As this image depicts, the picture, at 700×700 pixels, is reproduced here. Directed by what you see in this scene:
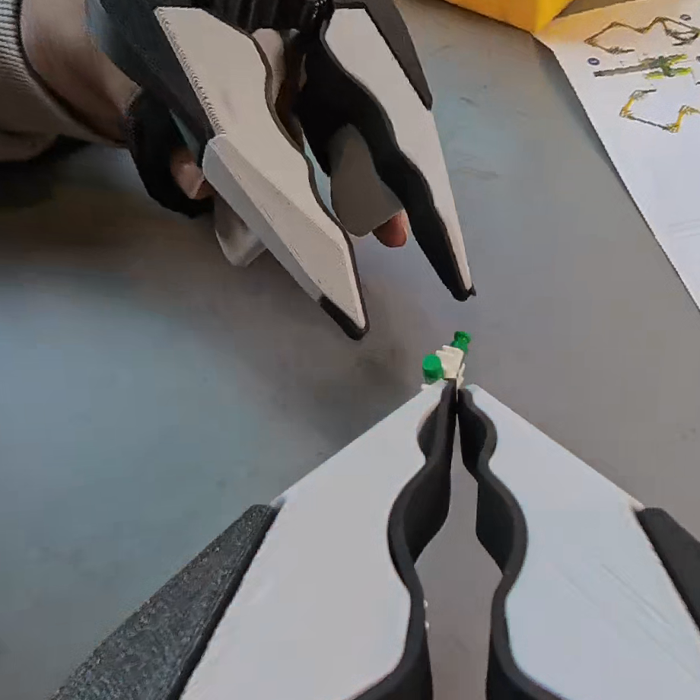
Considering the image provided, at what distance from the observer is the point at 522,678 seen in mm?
62

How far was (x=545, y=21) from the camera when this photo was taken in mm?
384

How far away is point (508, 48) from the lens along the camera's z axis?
1.258 feet

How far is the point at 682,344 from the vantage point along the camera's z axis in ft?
0.790

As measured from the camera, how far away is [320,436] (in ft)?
0.779

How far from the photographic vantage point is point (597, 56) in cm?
36.1

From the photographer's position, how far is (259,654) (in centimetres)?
7.1
